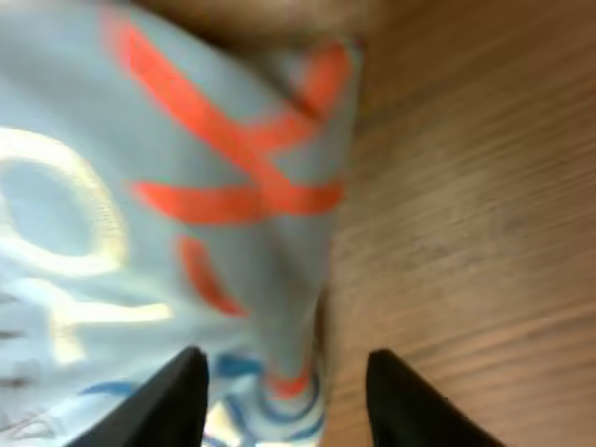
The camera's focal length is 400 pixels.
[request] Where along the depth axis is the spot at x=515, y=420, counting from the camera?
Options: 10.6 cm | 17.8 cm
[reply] 17.8 cm
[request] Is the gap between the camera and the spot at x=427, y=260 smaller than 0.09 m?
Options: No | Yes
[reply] No
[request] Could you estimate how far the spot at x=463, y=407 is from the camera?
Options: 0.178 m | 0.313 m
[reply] 0.178 m
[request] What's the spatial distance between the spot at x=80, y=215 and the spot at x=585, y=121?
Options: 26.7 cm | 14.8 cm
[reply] 14.8 cm
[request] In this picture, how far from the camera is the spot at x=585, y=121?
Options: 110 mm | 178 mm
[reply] 110 mm
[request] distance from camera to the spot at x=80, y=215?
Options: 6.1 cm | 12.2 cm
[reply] 12.2 cm
